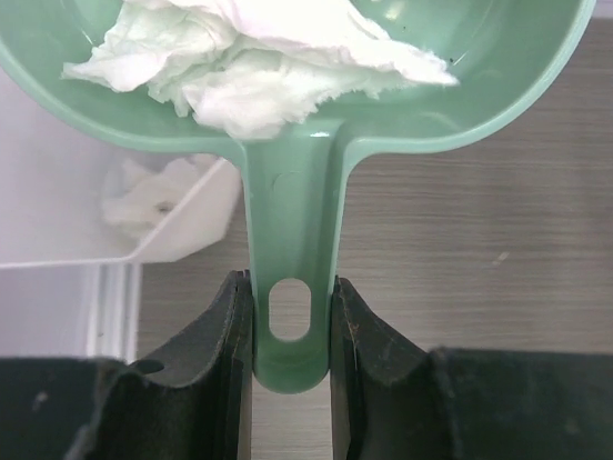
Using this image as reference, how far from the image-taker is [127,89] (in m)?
0.106

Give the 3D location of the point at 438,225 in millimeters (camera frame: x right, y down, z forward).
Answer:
(159, -6, 530)

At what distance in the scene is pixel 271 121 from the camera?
4.26 inches

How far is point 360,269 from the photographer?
515mm

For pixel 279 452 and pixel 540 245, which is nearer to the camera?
pixel 279 452

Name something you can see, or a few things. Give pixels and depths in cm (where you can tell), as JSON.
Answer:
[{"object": "green dustpan", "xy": [292, 181], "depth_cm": 11.5}, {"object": "bin", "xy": [49, 205]}]

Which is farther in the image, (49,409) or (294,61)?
(294,61)

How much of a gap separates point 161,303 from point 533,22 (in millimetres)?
466

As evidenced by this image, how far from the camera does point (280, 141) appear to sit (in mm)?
110

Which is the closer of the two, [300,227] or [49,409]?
[49,409]

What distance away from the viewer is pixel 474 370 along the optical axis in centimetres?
3.5

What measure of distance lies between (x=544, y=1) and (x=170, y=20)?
94 millimetres

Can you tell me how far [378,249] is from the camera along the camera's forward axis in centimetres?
52.1

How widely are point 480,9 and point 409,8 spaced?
0.020 meters

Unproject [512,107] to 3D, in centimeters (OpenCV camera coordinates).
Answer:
(5.0, -3.0, 10.6)

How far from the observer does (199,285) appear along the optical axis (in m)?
0.501

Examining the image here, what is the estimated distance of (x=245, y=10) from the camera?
0.104 meters

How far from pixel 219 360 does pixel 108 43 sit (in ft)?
0.279
